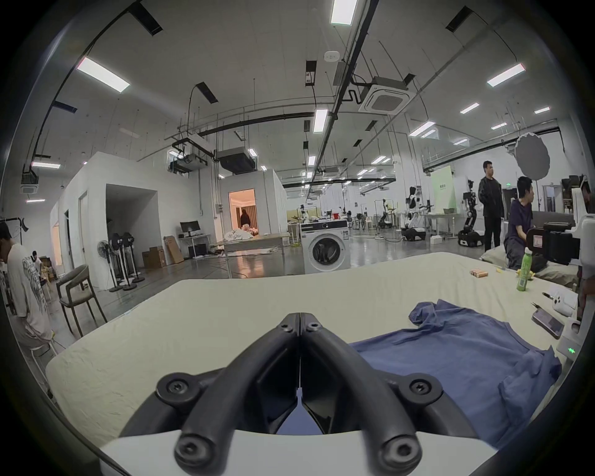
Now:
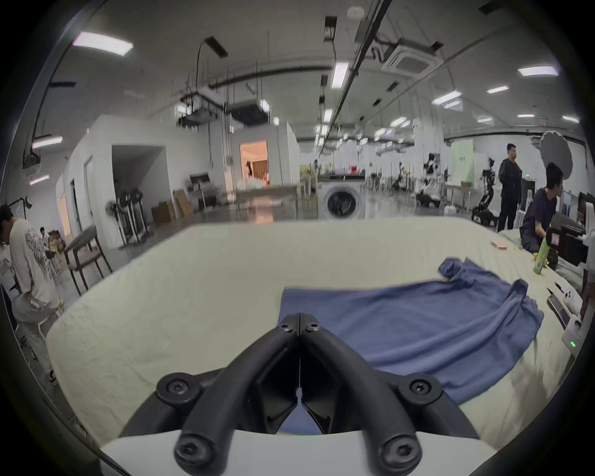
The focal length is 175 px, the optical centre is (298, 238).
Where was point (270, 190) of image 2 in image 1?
[257, 240]
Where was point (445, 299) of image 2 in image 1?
[411, 347]
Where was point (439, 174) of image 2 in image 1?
[422, 206]
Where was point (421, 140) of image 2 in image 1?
[402, 174]
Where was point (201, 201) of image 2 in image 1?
[191, 249]
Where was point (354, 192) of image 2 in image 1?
[338, 239]
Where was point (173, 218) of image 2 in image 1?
[164, 265]
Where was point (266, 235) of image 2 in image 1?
[249, 292]
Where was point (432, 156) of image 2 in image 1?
[413, 189]
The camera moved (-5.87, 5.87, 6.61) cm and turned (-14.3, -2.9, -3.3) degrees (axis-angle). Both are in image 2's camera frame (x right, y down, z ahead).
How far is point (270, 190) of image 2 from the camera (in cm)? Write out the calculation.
Same point in image 1: (257, 240)
Lens distortion: small
Corrected for the turn = (257, 240) rotated by (14.3, 2.9, 3.3) degrees = (266, 194)
Disparity in x = 266 - 270 = -4 px, too small to triangulate
Depth ≈ 196.3 cm
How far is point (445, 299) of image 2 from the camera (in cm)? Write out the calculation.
Same point in image 1: (411, 347)
Lens distortion: too large to triangulate
Depth ≈ 30.3 cm
